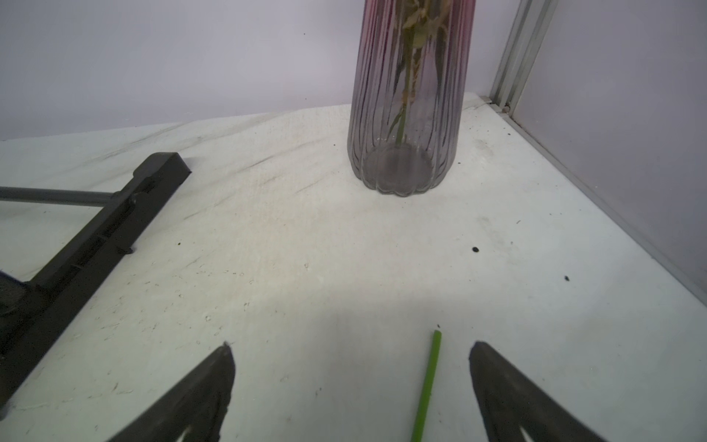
<question>Guess how far the point at (239, 148) is from the lens. No need to be exact. Say it as you would aloud.</question>
<answer>three hundred three millimetres</answer>
<question>Give me the range from the camera to the point at (300, 426). No need to be exact. Say it as you would aloud.</question>
<answer>one hundred twenty-eight millimetres</answer>
<question>Is the point at (239, 248) or the point at (228, 417) the nearer one?</question>
<answer>the point at (228, 417)</answer>
<question>Compute the depth of the point at (423, 386) in camera coordinates. No need to be exact. Say it as you would aloud.</question>
<answer>one hundred thirty-nine millimetres</answer>
<question>How far does the point at (301, 375) sit from the point at (228, 417)? No need to be exact. Say it as you would aloud.</question>
<answer>forty-one millimetres</answer>
